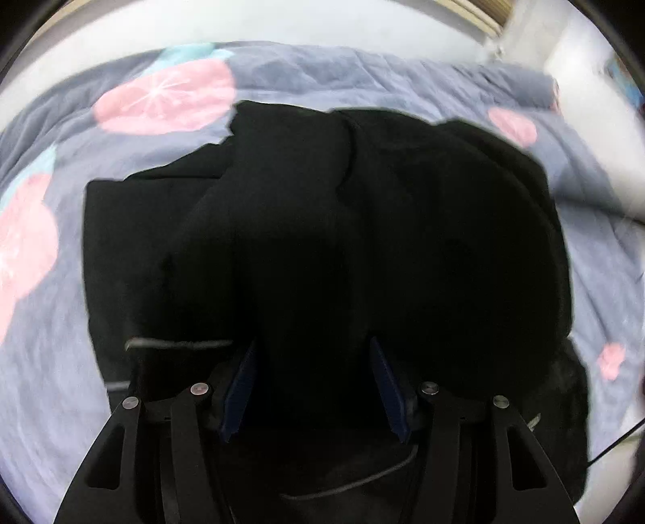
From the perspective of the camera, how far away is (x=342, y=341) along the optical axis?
0.113 metres

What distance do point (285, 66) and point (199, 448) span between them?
42.0 centimetres

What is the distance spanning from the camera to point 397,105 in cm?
32.5

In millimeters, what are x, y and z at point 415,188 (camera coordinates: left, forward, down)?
(-56, 130, -50)

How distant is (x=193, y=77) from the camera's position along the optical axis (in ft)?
0.783

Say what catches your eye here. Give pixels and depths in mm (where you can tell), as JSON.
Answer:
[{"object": "thin cable", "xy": [613, 445]}, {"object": "grey quilt", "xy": [60, 322]}, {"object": "pale wall", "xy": [281, 24]}, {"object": "large black garment", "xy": [363, 201], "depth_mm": 127}]

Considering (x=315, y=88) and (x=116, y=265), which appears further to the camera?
(x=315, y=88)

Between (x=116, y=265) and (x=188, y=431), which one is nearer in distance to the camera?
(x=188, y=431)

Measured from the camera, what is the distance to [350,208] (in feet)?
0.411

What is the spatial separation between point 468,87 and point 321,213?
1.974 feet

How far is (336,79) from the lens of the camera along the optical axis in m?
0.302

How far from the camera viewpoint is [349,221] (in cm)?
12.3

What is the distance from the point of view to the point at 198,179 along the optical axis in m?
0.173

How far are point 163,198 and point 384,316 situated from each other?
16.6cm

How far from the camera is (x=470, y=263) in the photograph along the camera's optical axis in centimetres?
11.5

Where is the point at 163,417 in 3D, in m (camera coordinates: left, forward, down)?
(0.051, 0.062, 0.047)

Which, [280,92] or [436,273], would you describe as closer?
[436,273]

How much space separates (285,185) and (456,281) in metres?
0.102
